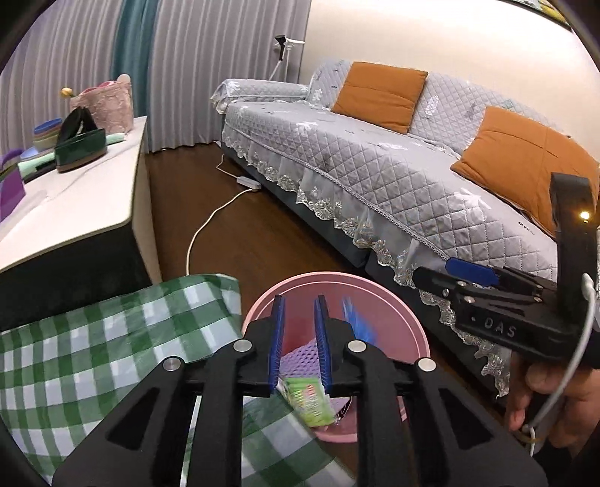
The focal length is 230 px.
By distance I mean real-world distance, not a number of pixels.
What distance separates pixel (x=246, y=200) from pixel (x=326, y=174)?
Answer:
I get 51.6 centimeters.
From the camera's viewpoint, is pixel (x=442, y=240) closer in than pixel (x=246, y=200)?
Answer:
Yes
Give me the direct distance from pixel (x=411, y=174) to pixel (x=442, y=240).
Answer:
Roughly 16.6 centimeters in a straight line.
camera to pixel (x=117, y=282) longer than camera to pixel (x=411, y=174)?
Answer:
No
Camera distance of pixel (x=249, y=252)?
Answer:
It's 79.4 centimeters away.
Judge whether pixel (x=326, y=174) lies more than 170 centimeters away from the camera.
Answer:
No
What's the camera depth reading for pixel (x=142, y=112)?
Answer:
It's roughly 132.5 centimeters from the lens.
Distance of pixel (x=142, y=112) relative to pixel (x=117, y=282)?
Answer:
Best guess: 191.2 centimeters.
